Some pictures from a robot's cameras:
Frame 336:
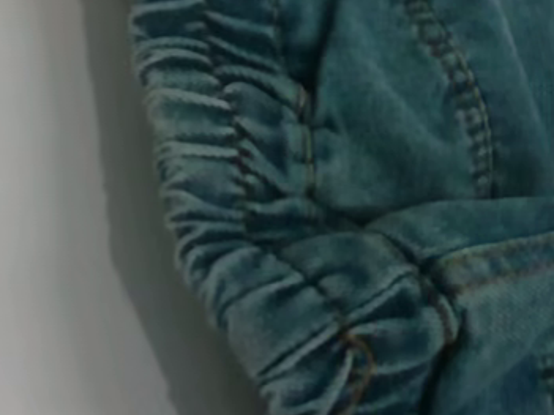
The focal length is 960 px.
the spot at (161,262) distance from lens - 9 inches
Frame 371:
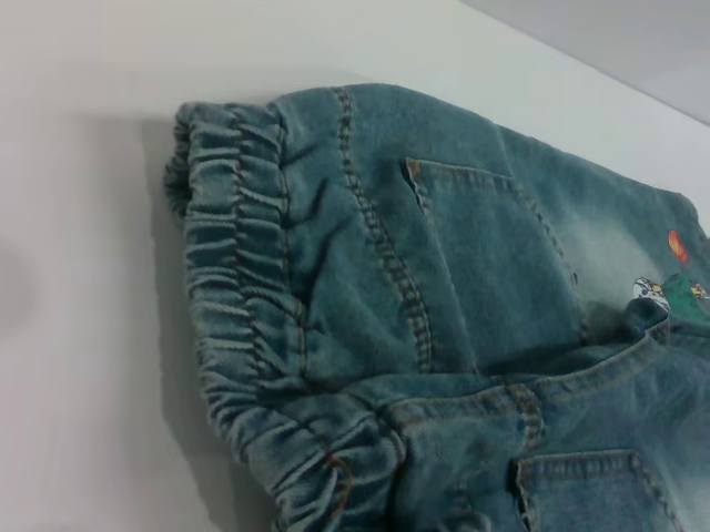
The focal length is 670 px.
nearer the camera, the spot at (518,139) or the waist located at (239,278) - the waist located at (239,278)
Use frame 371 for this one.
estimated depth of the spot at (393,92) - 13 inches
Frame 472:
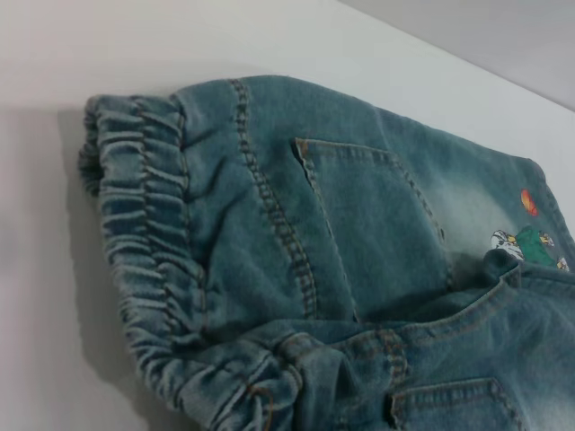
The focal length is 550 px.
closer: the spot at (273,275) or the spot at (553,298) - the spot at (273,275)
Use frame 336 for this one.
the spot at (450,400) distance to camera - 9 inches
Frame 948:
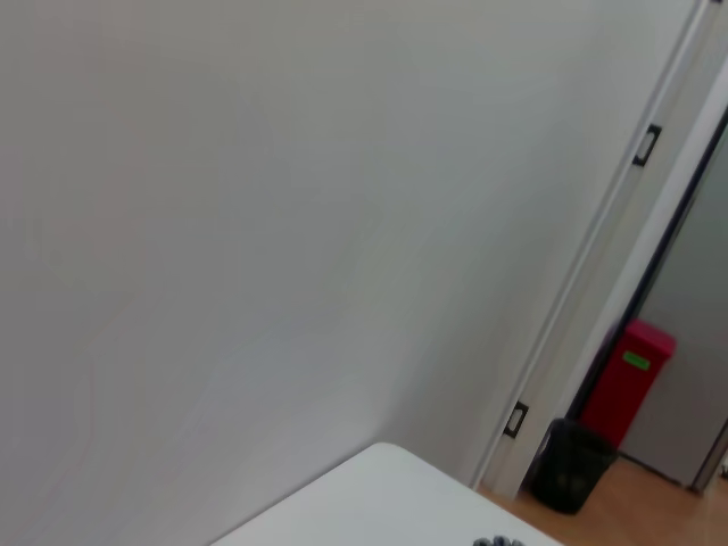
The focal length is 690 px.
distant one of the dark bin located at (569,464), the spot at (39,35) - the dark bin located at (569,464)
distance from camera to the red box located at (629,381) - 106 inches
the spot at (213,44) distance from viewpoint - 12 inches
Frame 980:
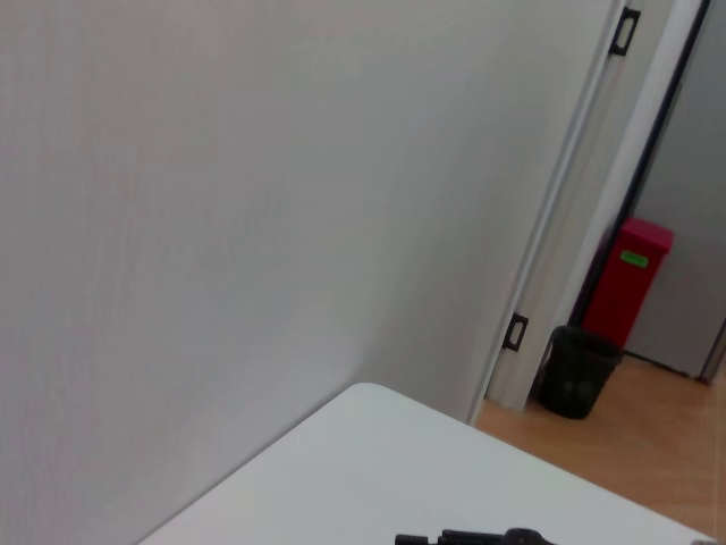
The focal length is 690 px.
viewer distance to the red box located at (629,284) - 104 inches
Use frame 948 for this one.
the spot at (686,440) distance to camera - 113 inches
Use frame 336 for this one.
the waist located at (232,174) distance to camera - 9 inches
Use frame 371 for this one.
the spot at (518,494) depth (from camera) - 11 inches
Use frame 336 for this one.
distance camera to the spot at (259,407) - 9 inches
